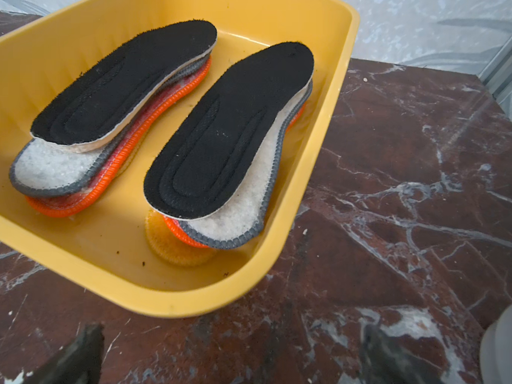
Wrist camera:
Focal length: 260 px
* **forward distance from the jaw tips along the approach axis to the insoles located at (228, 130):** 13.6 cm.
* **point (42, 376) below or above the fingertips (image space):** Below.
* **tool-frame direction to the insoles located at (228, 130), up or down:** Up.
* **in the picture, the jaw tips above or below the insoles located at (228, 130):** Below.
